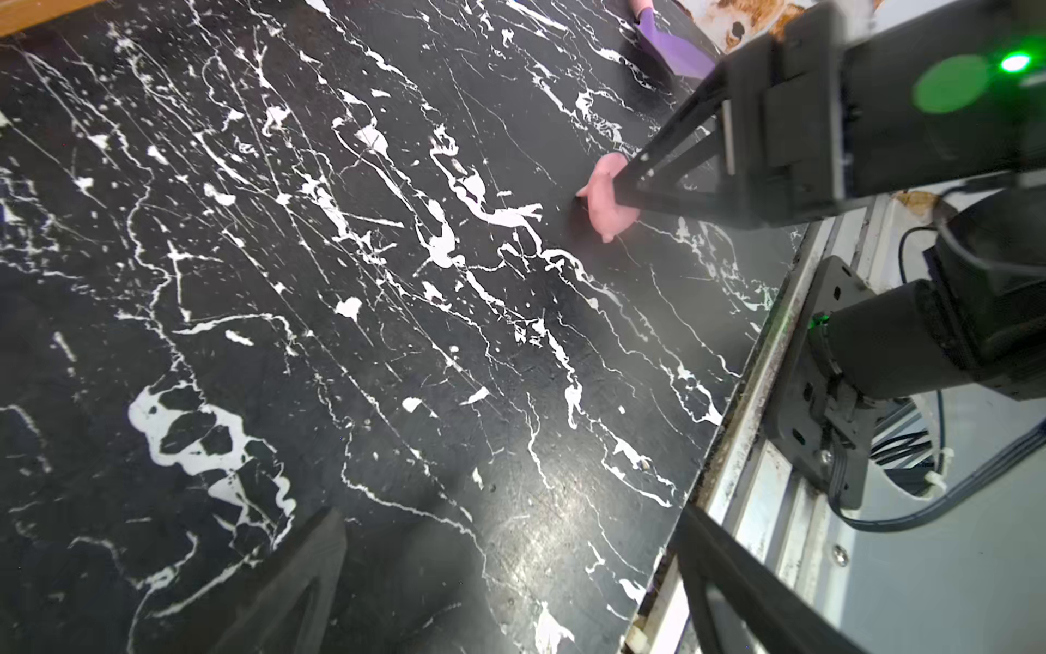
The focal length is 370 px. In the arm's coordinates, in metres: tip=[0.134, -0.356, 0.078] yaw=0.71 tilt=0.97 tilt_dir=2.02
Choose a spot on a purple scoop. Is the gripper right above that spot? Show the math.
Purple scoop: pixel (673, 50)
Where the gripper would land: (453, 520)
Error right in the picture ~ 0.176 m
Error up in the picture ~ 0.361 m
Picture right, in the arm's axes = (cos(yaw), sin(yaw)) = (cos(0.71), sin(0.71)) = (0.758, 0.652)
Picture up, in the arm's axes = (-sin(yaw), cos(yaw)) = (-0.652, 0.758)
Move = error right * picture right + error up * picture up = 0.176 * (0.758, 0.652) + 0.361 * (-0.652, 0.758) = (-0.102, 0.388) m
Goal = tip + move = (0.134, -0.356) + (-0.102, 0.388) = (0.032, 0.032) m
Distance to move = sqrt((-0.102)**2 + 0.388**2) = 0.401 m
Lined up (within 0.02 m)? 0.401 >= 0.02, so no
